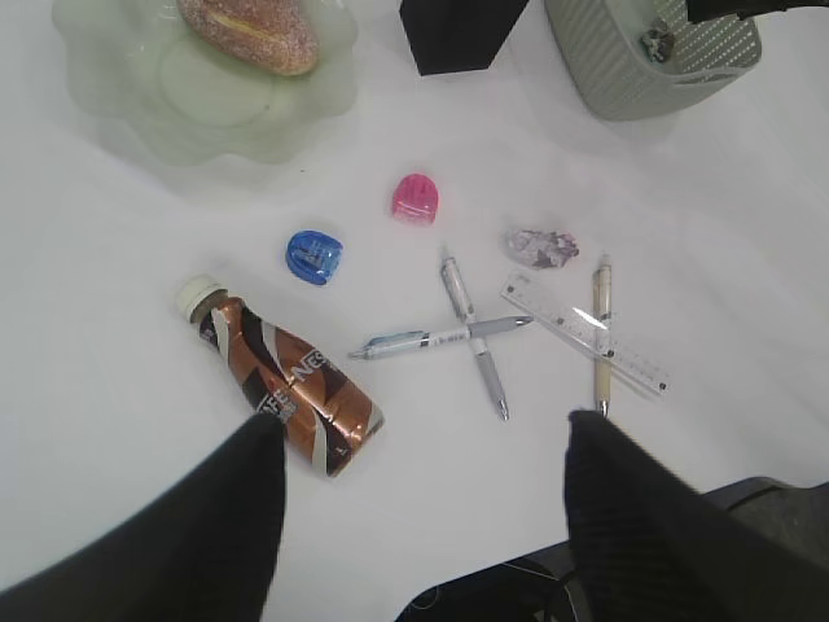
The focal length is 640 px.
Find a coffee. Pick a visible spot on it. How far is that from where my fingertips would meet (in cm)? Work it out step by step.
Where the fingertips would meet: pixel (428, 456), depth ≈ 12.0 cm
Coffee: pixel (285, 382), depth ≈ 41.4 cm
Forward = object depth - fingertip depth = 41.4 - 12.0 = 29.4 cm
Right of the fingertips ≈ -8.7 cm
Down from the fingertips ≈ 3.0 cm
Total distance = √(forward² + right² + down²) = √(29.4² + (-8.7)² + 3.0²) = 30.8 cm
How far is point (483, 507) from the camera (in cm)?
48.2
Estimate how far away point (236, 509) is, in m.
0.092
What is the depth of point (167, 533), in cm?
7.8
